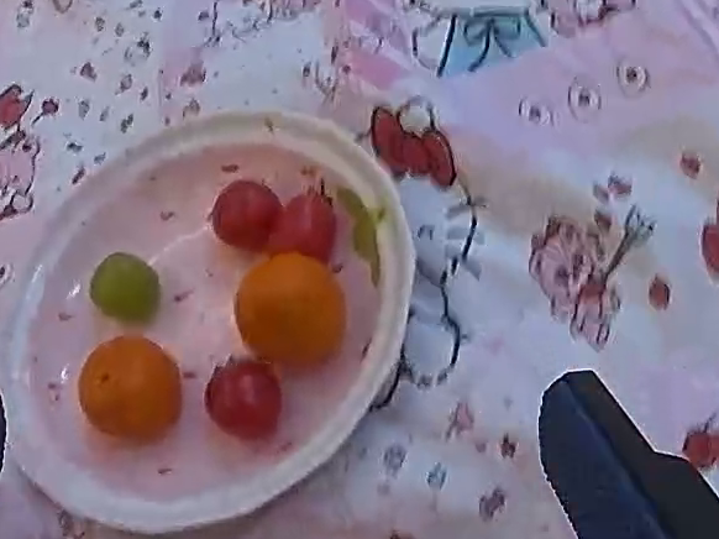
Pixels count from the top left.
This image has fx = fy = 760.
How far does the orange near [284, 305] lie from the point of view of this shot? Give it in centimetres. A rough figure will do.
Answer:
28 cm
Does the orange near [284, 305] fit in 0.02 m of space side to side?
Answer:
No
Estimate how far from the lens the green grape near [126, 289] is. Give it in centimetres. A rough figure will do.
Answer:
34 cm
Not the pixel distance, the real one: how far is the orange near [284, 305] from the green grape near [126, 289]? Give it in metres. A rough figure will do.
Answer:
0.09 m
